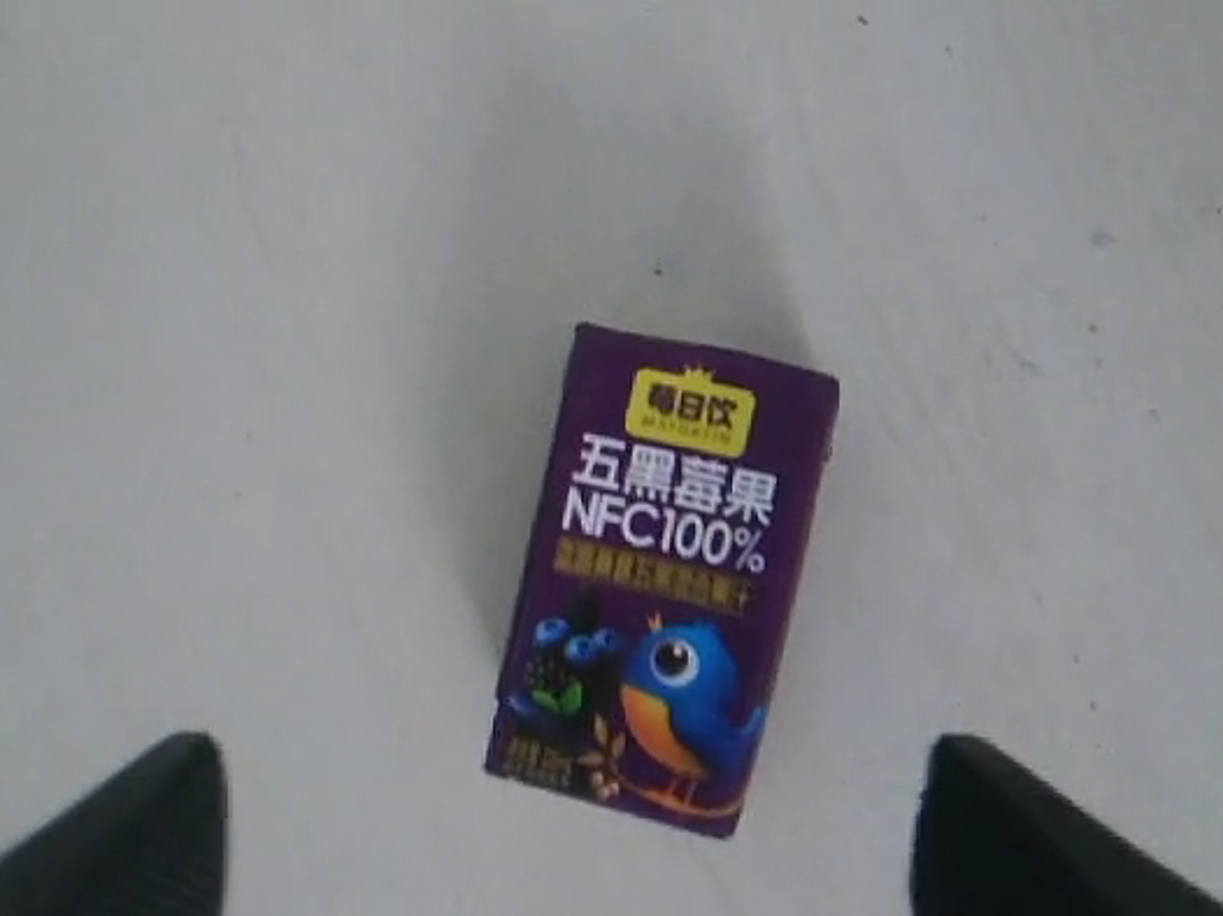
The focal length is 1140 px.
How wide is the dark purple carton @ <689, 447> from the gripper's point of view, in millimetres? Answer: 50 millimetres
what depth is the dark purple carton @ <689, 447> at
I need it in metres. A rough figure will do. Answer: 0.21 metres
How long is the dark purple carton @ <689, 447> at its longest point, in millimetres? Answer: 87 millimetres
